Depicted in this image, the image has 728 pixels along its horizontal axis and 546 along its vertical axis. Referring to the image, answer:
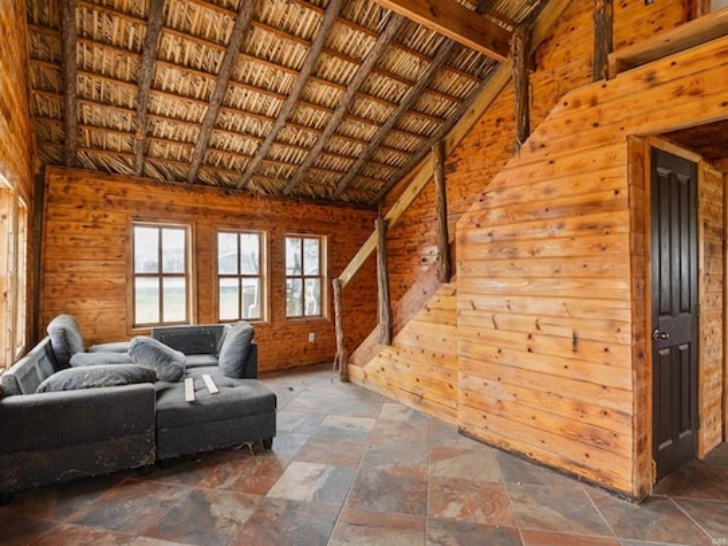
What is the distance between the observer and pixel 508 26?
461 centimetres

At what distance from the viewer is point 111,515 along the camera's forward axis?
2218 millimetres

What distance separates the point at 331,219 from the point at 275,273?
1367 millimetres

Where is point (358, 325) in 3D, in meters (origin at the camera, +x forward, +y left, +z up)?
(6.90, 0.10, -0.93)

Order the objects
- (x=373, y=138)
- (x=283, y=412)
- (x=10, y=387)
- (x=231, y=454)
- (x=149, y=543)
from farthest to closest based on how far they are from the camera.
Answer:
(x=373, y=138) > (x=283, y=412) > (x=231, y=454) > (x=10, y=387) > (x=149, y=543)

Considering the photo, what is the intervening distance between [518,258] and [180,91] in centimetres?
393

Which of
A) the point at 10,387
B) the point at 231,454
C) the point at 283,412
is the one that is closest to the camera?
the point at 10,387

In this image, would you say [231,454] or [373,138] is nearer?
[231,454]

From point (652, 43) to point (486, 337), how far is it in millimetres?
2231

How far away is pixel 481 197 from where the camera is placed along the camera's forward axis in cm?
328

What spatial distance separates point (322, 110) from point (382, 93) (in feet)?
2.66

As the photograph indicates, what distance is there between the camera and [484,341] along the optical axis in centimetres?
324

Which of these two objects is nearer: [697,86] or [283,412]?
[697,86]

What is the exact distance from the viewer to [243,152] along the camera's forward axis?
524 cm

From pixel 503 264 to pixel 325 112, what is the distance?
3.21m

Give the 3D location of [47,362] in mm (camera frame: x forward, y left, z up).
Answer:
(3190, 2643, -750)

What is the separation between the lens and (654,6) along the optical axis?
13.0ft

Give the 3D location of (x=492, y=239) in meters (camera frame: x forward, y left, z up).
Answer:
(3.19, -1.06, 0.28)

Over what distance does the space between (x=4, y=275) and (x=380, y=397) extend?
370 cm

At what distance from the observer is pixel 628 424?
2.38 metres

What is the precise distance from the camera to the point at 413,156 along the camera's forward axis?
6287mm

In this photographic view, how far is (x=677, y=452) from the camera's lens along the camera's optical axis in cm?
276

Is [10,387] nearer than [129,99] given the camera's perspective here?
Yes
